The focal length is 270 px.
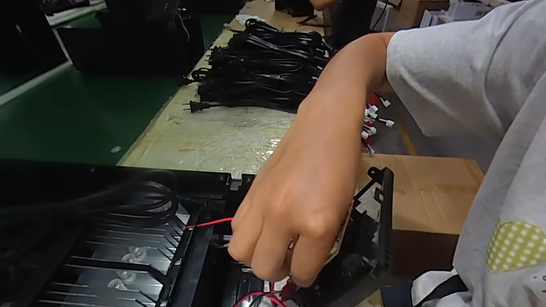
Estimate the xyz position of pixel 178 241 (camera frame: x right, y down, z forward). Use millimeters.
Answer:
(-88, 82, 250)

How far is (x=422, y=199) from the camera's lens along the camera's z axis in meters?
0.803

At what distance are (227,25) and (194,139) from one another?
0.753 m

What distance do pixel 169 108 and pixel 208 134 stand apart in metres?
0.149

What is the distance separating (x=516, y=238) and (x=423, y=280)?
27.8cm

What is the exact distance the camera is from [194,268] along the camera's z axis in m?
0.234

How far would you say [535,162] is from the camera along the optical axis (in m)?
0.207

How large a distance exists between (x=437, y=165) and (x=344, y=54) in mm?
745

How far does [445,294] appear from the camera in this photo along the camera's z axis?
0.411 m

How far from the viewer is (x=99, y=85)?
2.586 feet

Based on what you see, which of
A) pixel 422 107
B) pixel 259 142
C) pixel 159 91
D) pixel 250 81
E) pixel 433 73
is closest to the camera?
pixel 433 73

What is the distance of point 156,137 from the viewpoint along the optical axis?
1.740 feet

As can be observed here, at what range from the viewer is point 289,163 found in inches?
7.37

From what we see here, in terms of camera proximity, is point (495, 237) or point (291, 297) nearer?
point (291, 297)

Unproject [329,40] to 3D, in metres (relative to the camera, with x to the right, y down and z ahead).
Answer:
(0.268, -0.537, 1.280)

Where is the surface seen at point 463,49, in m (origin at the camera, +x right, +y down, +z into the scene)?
(0.184, -0.101, 0.260)

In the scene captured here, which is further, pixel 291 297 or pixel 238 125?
pixel 238 125

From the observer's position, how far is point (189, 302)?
0.695 ft

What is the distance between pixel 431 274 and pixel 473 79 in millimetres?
342

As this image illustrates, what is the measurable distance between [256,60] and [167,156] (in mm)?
302

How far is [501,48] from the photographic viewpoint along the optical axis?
0.779 feet

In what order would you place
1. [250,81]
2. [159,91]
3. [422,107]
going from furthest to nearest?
[159,91] → [250,81] → [422,107]

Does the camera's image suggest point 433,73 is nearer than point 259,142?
Yes
